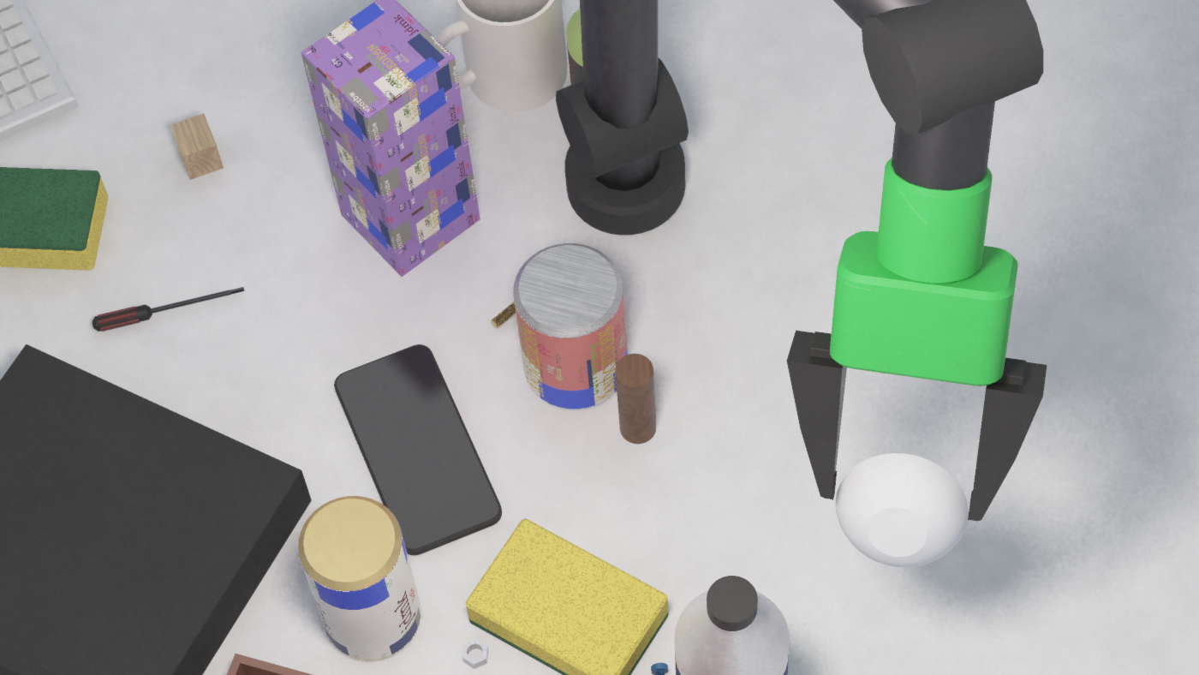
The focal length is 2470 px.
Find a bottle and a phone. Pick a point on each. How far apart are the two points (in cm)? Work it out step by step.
Bottle: at (731, 632), depth ≈ 146.1 cm
Phone: at (418, 449), depth ≈ 172.0 cm
Gap across the image ≈ 22.6 cm
Depth gap = 172.0 − 146.1 = 25.9 cm
Total distance = √(gap across the image² + depth gap²) = √(22.6² + 25.9²) = 34.4 cm
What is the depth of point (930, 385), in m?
1.737
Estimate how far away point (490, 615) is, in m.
1.631
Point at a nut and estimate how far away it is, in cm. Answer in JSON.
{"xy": [474, 646], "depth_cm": 164.9}
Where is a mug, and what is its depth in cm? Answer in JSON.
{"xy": [510, 50], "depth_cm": 180.1}
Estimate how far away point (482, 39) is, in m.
1.797
